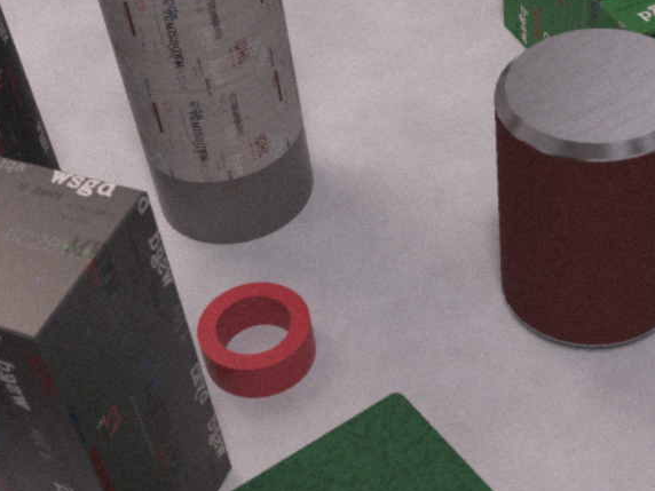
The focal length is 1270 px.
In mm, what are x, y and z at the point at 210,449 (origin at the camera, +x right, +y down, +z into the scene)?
(-45, 77, 479)

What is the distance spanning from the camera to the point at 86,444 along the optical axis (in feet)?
1.29

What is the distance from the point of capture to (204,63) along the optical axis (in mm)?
516

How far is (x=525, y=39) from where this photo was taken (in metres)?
0.66

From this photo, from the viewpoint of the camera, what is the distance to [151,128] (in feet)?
1.81

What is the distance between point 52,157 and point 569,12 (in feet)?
0.82

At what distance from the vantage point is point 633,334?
0.52 meters

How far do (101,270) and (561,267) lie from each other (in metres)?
0.19

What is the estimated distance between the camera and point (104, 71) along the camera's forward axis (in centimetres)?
69.8

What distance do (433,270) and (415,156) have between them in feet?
0.25

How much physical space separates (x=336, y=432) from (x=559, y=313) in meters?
0.11

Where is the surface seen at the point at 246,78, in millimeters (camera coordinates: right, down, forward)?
(-34, -70, 529)

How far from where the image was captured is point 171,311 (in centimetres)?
42.6

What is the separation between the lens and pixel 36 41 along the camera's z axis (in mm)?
727

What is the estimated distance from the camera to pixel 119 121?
0.67 meters

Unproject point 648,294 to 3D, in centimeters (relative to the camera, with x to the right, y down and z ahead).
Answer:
(12.5, 1.9, 50.2)
